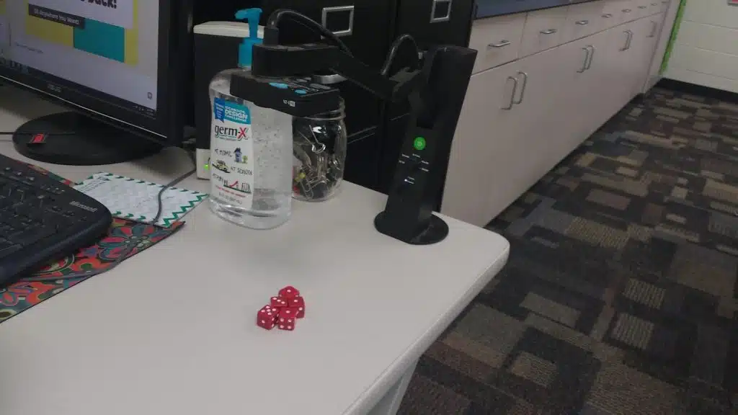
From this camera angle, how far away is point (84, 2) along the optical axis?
72cm

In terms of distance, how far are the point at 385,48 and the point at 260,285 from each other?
2.39 ft

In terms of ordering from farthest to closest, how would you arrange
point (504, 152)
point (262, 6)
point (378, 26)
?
point (504, 152)
point (378, 26)
point (262, 6)

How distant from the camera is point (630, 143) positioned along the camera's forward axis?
338 cm

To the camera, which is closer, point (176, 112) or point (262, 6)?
point (176, 112)

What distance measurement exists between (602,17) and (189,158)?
2195 mm

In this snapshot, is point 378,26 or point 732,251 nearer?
point 378,26

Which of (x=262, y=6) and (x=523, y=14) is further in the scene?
(x=523, y=14)

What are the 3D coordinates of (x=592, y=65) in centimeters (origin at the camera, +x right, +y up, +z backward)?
(99, 63, -263)

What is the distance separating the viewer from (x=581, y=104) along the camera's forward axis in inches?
107

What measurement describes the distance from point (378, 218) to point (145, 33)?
34 centimetres

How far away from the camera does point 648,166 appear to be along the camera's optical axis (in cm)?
304

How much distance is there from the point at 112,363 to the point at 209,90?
0.36 m

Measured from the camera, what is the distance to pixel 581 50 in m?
2.37

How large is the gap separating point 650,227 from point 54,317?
233cm

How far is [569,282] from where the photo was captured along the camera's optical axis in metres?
1.92

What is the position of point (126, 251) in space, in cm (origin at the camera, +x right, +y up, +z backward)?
(-24, -4, -58)

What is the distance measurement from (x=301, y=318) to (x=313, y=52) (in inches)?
8.7

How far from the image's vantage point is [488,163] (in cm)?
192

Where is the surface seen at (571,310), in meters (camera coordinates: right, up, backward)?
(0.61, -0.31, -1.78)

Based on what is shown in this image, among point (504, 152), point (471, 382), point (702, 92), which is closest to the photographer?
point (471, 382)

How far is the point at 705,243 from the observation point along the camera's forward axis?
2287mm

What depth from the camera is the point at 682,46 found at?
440 cm
